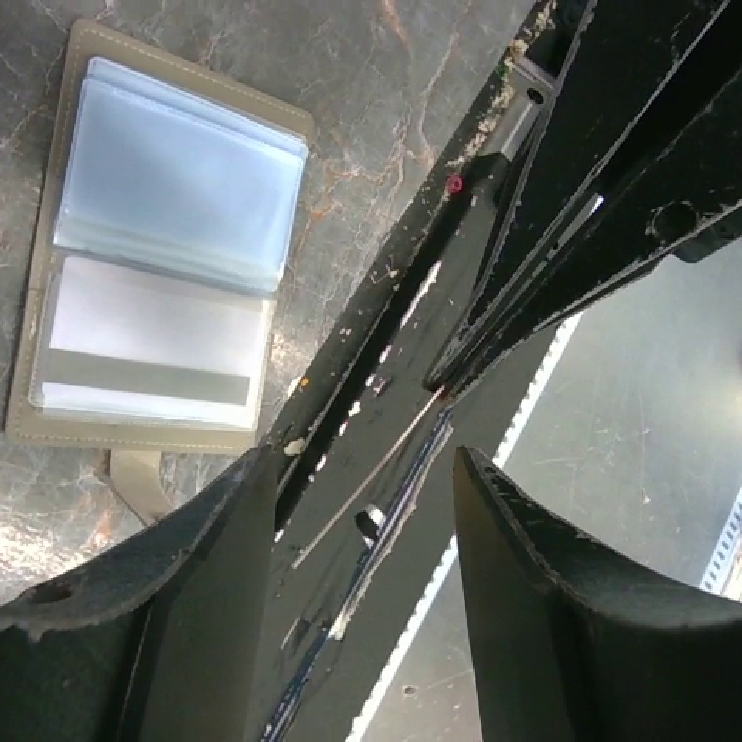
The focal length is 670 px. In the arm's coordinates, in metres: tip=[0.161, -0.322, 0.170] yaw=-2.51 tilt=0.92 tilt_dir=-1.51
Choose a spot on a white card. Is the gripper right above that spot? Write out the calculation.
White card: at (152, 343)
Going straight down, the gripper lands at: (145, 374)
Gap right in the picture ≈ 0.002 m
Gap up in the picture ≈ 0.012 m
Picture right, in the arm's axes = (cos(yaw), sin(yaw)) = (cos(-2.51), sin(-2.51)) = (-0.807, -0.590)
Picture up, in the arm's axes = (-sin(yaw), cos(yaw)) = (0.590, -0.807)
Move = gap right × picture right + gap up × picture up = 0.002 × (-0.807, -0.590) + 0.012 × (0.590, -0.807) = (0.005, -0.011) m
Target = tip + move = (0.161, -0.322) + (0.005, -0.011) = (0.166, -0.333) m
Distance to move = √(0.005² + (-0.011)²) = 0.012 m
Lined up (within 0.02 m)? 0.012 < 0.02, so yes
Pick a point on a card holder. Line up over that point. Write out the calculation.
Card holder: at (155, 249)
Going straight down, the gripper lands at: (145, 374)
Gap right in the picture ≈ 0.005 m
Gap up in the picture ≈ 0.049 m
Picture right, in the arm's axes = (cos(yaw), sin(yaw)) = (cos(-2.51), sin(-2.51)) = (-0.807, -0.590)
Picture up, in the arm's axes = (-sin(yaw), cos(yaw)) = (0.590, -0.807)
Move = gap right × picture right + gap up × picture up = 0.005 × (-0.807, -0.590) + 0.049 × (0.590, -0.807) = (0.025, -0.042) m
Target = tip + move = (0.161, -0.322) + (0.025, -0.042) = (0.186, -0.364) m
Distance to move = √(0.025² + (-0.042)²) = 0.049 m
Lined up to begin with (within 0.02 m)? 0.049 ≥ 0.02, so no
